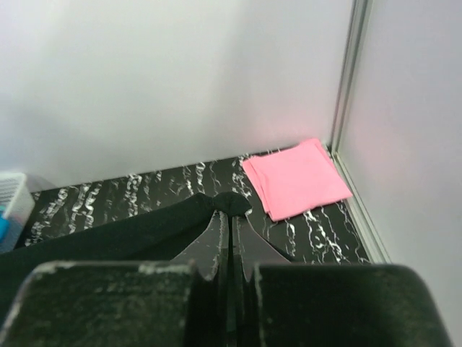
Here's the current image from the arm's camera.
Question: Across the image, toward the cloth @ (296, 180), which way does the white plastic lattice basket @ (16, 200) need to go? Left or right?
Answer: right

Question: Looking at the gripper camera image, is the cloth @ (296, 180) wider than 180 millimeters? Yes or no?
Answer: yes

